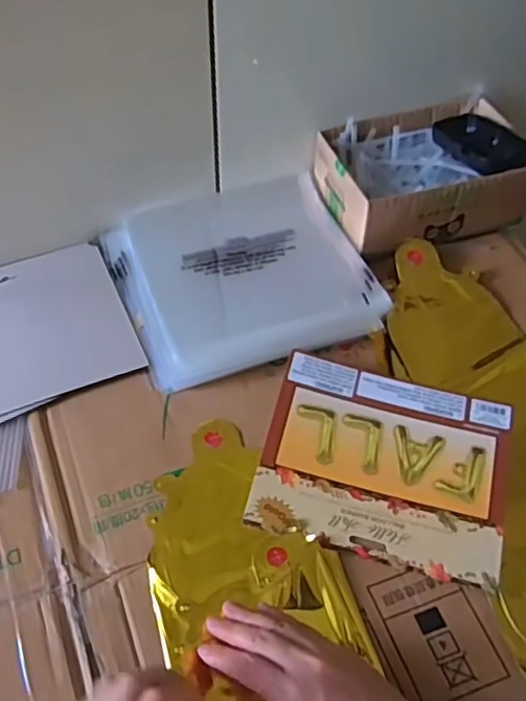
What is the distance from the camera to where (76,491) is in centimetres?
50.3

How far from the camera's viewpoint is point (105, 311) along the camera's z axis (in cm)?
61.6

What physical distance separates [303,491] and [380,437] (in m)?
0.082

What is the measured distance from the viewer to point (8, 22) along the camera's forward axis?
2.061ft

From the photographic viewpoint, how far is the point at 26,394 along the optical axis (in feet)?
1.840

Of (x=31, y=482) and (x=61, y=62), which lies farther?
(x=61, y=62)

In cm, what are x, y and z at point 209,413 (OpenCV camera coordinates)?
(-4.7, 5.6, 55.2)

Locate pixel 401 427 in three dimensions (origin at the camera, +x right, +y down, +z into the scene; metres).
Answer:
(0.115, 0.066, 0.540)

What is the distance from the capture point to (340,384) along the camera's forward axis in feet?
1.831

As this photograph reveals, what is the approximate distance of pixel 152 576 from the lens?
459 mm

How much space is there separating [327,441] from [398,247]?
0.759 ft

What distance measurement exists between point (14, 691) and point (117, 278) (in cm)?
38.1

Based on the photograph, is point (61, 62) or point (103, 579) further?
point (61, 62)

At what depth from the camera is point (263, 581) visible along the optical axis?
18.14 inches

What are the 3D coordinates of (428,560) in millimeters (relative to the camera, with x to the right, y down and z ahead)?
(126, 161, 481)

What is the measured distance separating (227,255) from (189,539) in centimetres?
29.2

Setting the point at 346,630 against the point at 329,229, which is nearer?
the point at 346,630

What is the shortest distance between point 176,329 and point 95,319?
86 mm

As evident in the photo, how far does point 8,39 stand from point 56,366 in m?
0.321

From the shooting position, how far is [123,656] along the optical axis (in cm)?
42.8

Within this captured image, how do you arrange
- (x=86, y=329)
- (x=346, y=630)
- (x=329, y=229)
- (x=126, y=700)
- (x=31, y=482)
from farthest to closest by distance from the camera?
1. (x=329, y=229)
2. (x=86, y=329)
3. (x=31, y=482)
4. (x=346, y=630)
5. (x=126, y=700)

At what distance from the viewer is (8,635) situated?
0.430m

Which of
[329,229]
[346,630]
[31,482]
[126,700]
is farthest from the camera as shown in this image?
[329,229]
